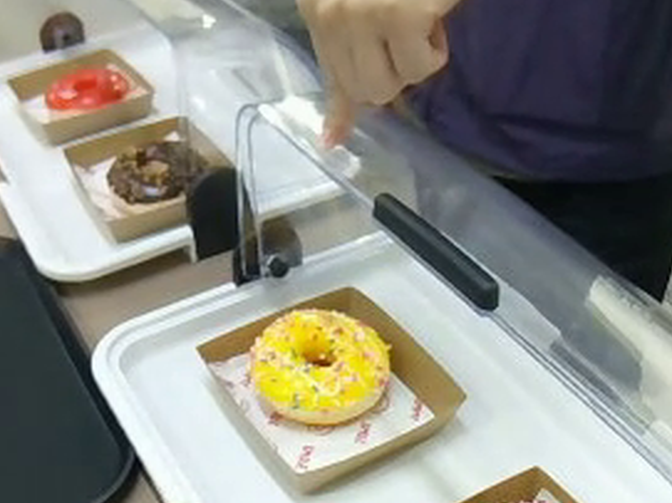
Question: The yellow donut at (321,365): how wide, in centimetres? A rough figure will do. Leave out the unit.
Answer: 9

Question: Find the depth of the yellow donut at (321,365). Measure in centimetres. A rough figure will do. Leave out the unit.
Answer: 61

